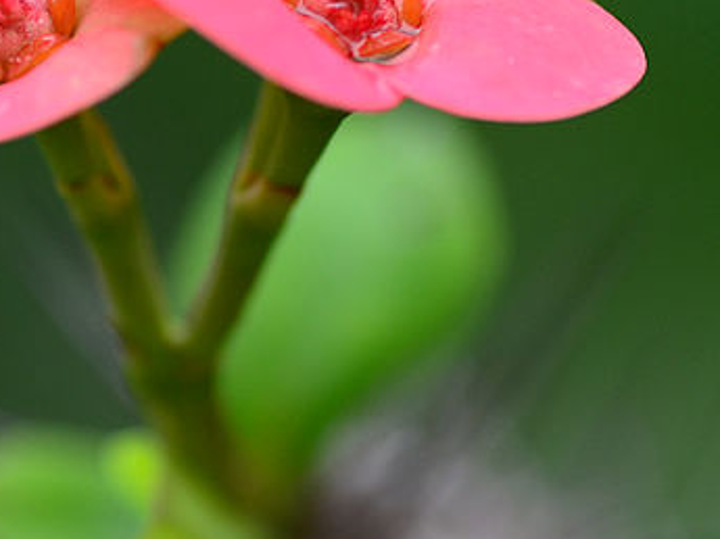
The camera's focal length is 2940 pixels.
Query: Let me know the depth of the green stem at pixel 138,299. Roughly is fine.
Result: ~10cm.
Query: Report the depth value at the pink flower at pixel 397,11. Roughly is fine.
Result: ~9cm.
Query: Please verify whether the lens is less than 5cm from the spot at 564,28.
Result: No.
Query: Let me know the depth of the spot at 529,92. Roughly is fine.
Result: ~8cm.
